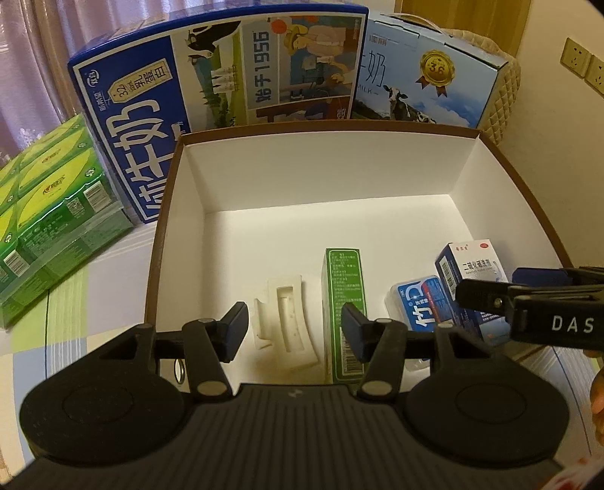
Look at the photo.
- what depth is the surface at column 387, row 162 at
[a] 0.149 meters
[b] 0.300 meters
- b
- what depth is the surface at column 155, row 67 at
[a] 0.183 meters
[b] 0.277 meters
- a
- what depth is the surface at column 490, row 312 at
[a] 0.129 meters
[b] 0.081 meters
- a
